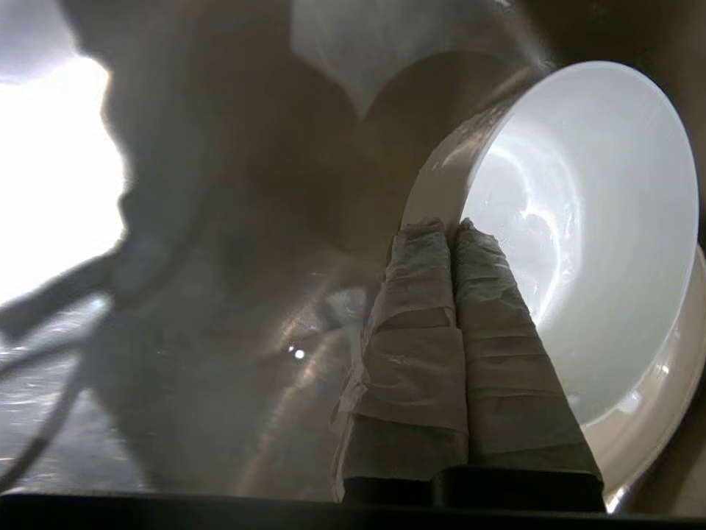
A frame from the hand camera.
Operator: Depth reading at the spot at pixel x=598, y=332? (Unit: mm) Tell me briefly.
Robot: Estimated at 194 millimeters.
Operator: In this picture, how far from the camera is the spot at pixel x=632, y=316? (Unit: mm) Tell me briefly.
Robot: Close to 189 millimeters.
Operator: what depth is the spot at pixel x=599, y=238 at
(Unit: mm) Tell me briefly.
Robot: 196 millimeters, roughly.
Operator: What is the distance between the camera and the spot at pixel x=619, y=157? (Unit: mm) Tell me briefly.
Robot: Around 179 millimeters.
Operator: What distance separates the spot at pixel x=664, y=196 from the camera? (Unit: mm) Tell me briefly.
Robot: Roughly 176 millimeters from the viewpoint.
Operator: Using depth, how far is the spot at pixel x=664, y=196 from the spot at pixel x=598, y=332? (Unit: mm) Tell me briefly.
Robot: Estimated: 62 millimeters.
